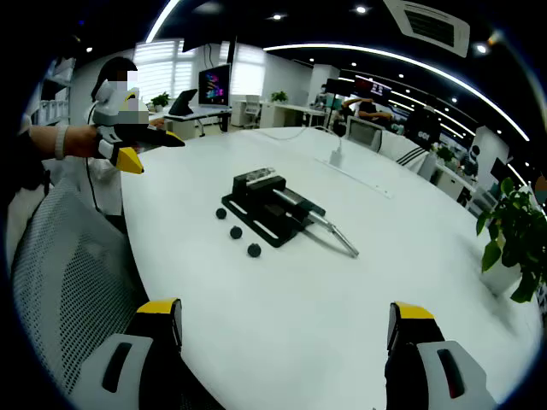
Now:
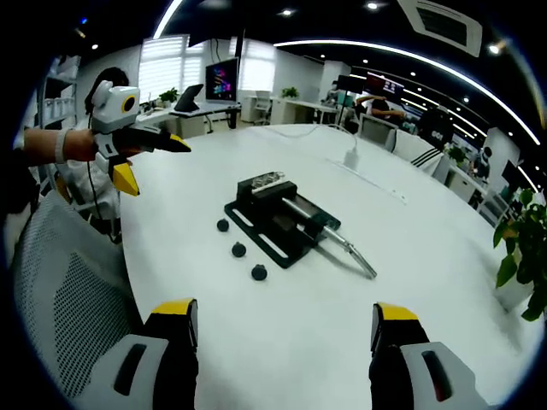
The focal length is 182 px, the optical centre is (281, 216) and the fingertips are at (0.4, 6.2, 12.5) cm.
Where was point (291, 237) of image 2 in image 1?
[281, 222]
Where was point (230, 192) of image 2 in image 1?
[225, 187]
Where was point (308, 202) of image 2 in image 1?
[295, 194]
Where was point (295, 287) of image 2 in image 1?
[286, 264]
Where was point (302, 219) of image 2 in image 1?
[290, 207]
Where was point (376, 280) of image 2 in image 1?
[359, 258]
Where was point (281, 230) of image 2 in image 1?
[272, 215]
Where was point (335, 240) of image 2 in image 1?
[319, 223]
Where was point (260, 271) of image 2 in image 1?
[255, 249]
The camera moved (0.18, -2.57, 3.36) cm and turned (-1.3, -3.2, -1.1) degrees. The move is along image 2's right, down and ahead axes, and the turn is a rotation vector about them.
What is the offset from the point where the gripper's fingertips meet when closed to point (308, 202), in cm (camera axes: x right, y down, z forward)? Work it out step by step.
In image 1: (295, 194)
Lens distortion: too large to triangulate
Depth ≈ 29.3 cm
Right of the camera = (x − centre x) × depth / focal length = (308 − 281) × 29.3 / 182 = 4.3 cm
Down from the camera = (y − centre y) × depth / focal length = (202 − 216) × 29.3 / 182 = -2.3 cm
Offset = (right, down, depth) − fingertips = (4.3, -2.3, 29.3) − (0.4, 6.2, 12.5) = (3.9, -8.5, 16.8) cm
Between the fingers? no
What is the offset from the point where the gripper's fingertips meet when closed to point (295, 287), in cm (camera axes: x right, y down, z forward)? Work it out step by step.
In image 1: (286, 264)
Lens distortion: too large to triangulate
Depth ≈ 19.7 cm
Right of the camera ≈ 1.6 cm
Down from the camera ≈ 8.1 cm
Offset = (right, down, depth) − fingertips = (1.6, 8.1, 19.7) − (0.4, 6.2, 12.5) = (1.2, 1.9, 7.2) cm
Between the fingers? no
